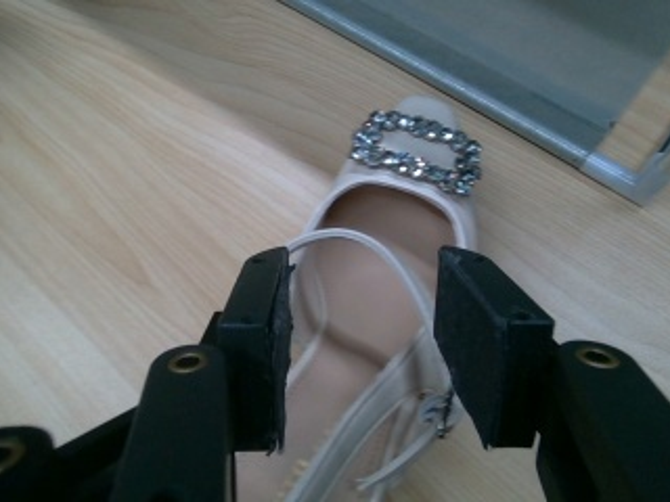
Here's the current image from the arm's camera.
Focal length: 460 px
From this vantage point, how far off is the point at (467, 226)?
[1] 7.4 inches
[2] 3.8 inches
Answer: [1] 7.4 inches
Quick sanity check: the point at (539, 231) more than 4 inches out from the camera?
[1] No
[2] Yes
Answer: [2] Yes
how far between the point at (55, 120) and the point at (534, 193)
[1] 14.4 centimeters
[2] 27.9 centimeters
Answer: [2] 27.9 centimeters
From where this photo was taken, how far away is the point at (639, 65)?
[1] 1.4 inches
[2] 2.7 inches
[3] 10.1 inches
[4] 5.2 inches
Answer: [3] 10.1 inches
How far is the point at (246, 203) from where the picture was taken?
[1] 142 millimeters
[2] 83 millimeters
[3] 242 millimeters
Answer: [3] 242 millimeters
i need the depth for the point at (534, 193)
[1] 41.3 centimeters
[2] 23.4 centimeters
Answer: [2] 23.4 centimeters
